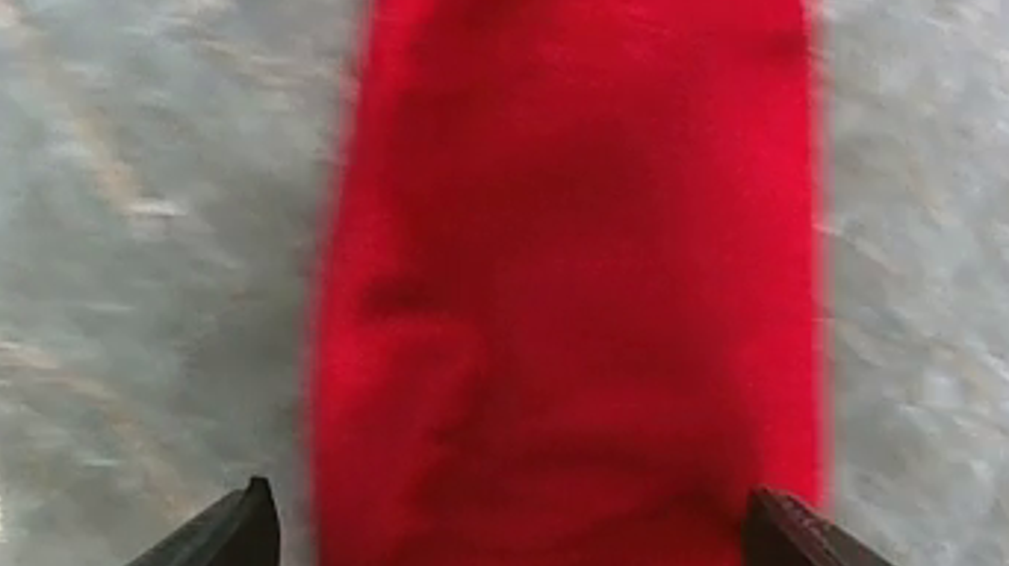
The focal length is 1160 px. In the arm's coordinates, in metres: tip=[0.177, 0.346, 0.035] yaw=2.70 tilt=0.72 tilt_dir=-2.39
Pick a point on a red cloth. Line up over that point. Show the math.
Red cloth: at (570, 287)
Where the gripper would land: (473, 481)
Offset right in the picture ≈ 0.014 m
Offset up in the picture ≈ 0.027 m
Picture right, in the arm's axes = (cos(yaw), sin(yaw)) = (cos(2.70), sin(2.70)) = (-0.904, 0.427)
Picture up, in the arm's axes = (-sin(yaw), cos(yaw)) = (-0.427, -0.904)
Move = offset right × picture right + offset up × picture up = 0.014 × (-0.904, 0.427) + 0.027 × (-0.427, -0.904) = (-0.024, -0.018) m
Goal = tip + move = (0.177, 0.346) + (-0.024, -0.018) = (0.153, 0.328) m
Length of the move = √((-0.024)² + (-0.018)²) = 0.030 m
Lined up before the move (within 0.02 m)? 0.030 ≥ 0.02, so no
